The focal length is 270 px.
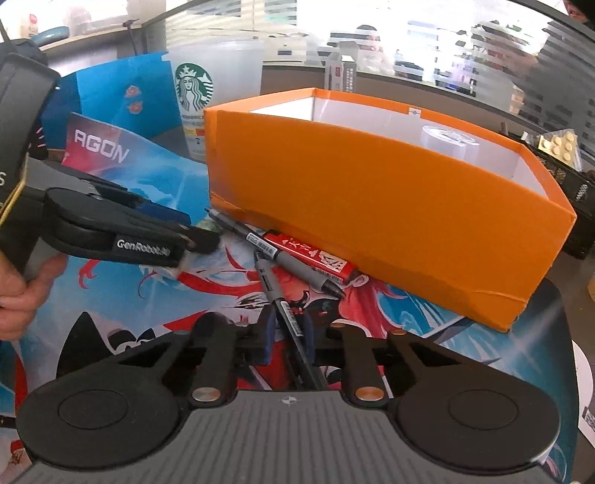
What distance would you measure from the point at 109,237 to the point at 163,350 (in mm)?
69

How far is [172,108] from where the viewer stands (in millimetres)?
542

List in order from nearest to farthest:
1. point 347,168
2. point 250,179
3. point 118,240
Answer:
point 118,240, point 347,168, point 250,179

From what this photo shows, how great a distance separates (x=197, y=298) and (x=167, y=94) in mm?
539

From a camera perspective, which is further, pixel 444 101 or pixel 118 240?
pixel 444 101

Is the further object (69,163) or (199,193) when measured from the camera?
(69,163)

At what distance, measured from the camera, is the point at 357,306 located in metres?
0.18

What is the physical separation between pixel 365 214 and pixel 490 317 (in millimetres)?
118

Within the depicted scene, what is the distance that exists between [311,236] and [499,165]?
9.76 inches

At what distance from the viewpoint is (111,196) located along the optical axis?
0.18m

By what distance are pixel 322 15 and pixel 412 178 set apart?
45.9 centimetres

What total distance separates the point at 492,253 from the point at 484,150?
0.20m

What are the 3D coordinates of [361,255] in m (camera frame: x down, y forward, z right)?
(0.006, 0.192, 0.053)

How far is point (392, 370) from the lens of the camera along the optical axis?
0.251ft

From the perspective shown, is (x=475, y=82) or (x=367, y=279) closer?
(x=367, y=279)

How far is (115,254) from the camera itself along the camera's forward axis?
0.12 m

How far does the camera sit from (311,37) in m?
0.42

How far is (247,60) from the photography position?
30.4 cm

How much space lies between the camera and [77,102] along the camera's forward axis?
327mm

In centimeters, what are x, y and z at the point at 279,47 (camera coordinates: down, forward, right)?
(-41.5, 47.1, -1.5)

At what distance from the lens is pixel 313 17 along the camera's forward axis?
0.39 meters

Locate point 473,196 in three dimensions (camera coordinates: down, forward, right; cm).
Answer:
(-2.8, 12.5, 10.2)

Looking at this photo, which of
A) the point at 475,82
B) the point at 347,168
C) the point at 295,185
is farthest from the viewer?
the point at 475,82
